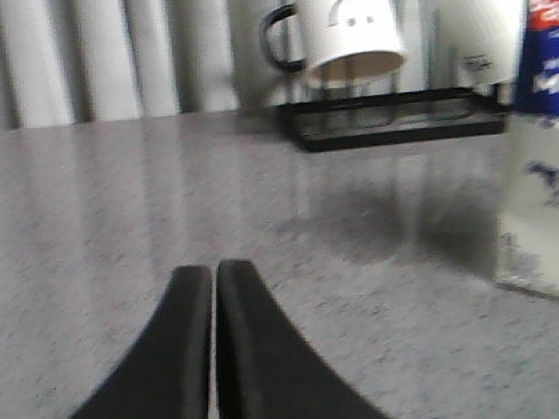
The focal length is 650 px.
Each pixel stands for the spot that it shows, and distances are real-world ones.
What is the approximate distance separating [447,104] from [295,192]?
0.888ft

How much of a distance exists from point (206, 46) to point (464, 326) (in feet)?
1.605

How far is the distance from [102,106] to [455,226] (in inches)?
17.58

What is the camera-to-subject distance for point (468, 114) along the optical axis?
0.694 meters

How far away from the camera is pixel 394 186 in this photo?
54.8 cm

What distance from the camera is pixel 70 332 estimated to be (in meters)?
0.368

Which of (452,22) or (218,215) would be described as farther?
(452,22)

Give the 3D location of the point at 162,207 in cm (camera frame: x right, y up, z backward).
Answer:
(-9.4, 0.1, -52.3)

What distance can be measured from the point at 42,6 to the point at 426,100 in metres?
0.441

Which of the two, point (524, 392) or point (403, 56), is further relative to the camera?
point (403, 56)

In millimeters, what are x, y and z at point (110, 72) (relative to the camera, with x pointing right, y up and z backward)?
(-195, 157, -730)

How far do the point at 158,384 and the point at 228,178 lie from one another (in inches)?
19.71

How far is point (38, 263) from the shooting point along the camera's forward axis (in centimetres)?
44.3

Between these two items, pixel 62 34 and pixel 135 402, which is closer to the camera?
pixel 135 402

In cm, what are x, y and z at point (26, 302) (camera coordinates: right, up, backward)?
(-15.5, -5.7, -39.8)

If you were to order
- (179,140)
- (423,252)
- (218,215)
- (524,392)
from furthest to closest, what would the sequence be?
(179,140) → (218,215) → (423,252) → (524,392)

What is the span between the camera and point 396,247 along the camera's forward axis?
45.2cm

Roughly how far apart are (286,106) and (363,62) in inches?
6.18

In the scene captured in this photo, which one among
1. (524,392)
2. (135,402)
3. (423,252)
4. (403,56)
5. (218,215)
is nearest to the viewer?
(135,402)

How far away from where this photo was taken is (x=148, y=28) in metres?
0.718

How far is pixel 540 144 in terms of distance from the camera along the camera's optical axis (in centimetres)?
35.5

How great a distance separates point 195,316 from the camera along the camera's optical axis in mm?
95

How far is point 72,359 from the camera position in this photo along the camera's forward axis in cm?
34.7
